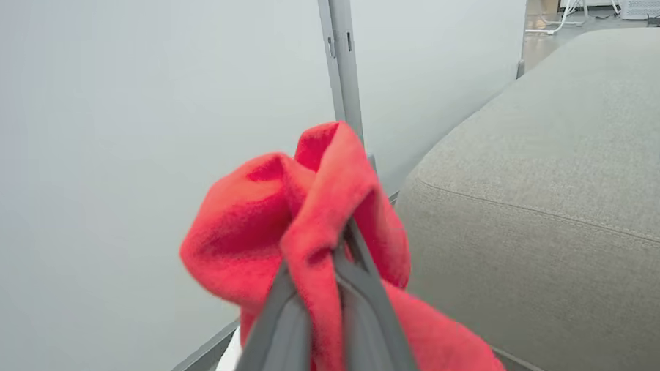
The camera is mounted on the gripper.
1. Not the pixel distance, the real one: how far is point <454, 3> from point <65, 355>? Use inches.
The distance from point <454, 3> to point <65, 355> is 44.4 inches.
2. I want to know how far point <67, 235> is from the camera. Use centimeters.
In camera coordinates, point <67, 235> has a depth of 42.5 centimeters.
